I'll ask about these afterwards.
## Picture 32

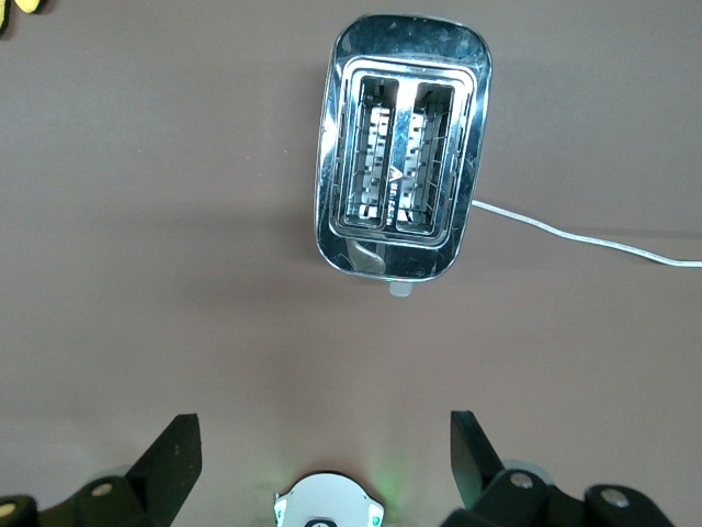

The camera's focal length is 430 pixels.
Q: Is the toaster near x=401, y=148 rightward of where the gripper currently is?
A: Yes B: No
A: A: Yes
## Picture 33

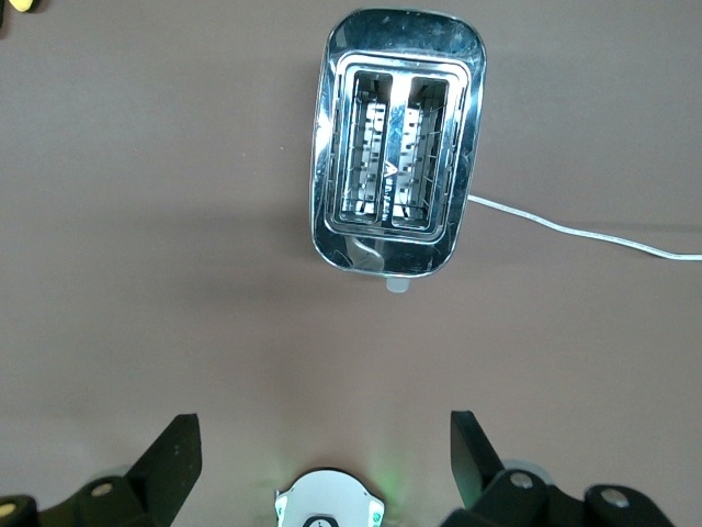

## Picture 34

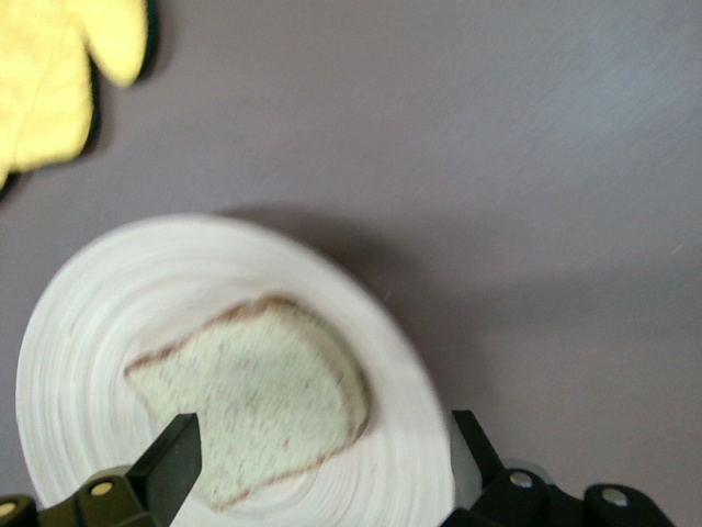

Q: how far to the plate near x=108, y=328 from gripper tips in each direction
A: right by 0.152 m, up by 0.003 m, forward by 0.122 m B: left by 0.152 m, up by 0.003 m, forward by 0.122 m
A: B: left by 0.152 m, up by 0.003 m, forward by 0.122 m
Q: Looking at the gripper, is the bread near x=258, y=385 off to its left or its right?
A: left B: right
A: A: left
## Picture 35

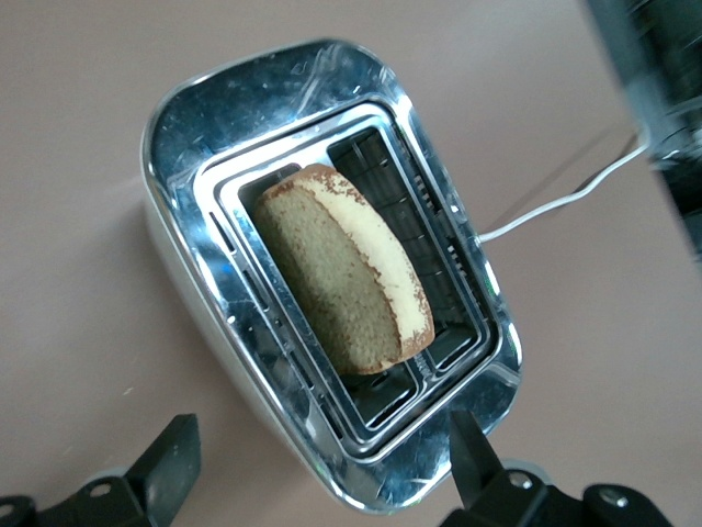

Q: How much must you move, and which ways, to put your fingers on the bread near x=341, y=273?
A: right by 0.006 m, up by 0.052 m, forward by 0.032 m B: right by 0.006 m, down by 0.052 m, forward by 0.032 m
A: A: right by 0.006 m, up by 0.052 m, forward by 0.032 m
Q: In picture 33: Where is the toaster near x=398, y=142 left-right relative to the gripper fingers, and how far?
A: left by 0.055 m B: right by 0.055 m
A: B: right by 0.055 m
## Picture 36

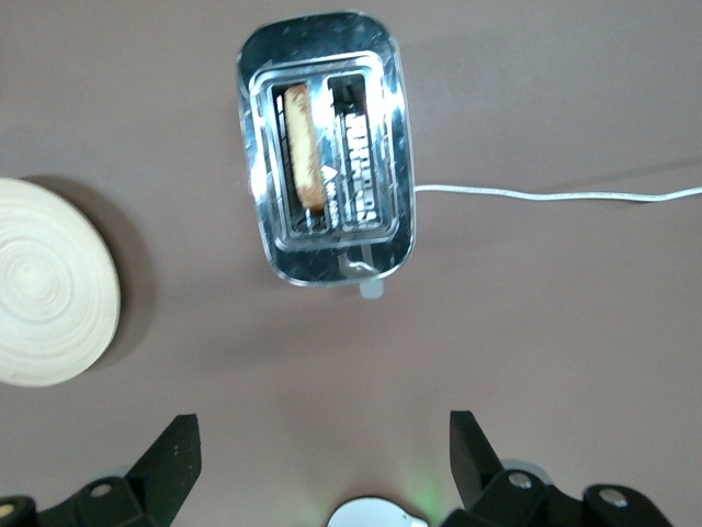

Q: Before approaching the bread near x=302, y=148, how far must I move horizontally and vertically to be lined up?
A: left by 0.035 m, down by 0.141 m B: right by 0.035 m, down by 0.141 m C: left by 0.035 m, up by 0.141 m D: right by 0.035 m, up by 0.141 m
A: C: left by 0.035 m, up by 0.141 m
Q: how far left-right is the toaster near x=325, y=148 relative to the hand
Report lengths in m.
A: left by 0.013 m
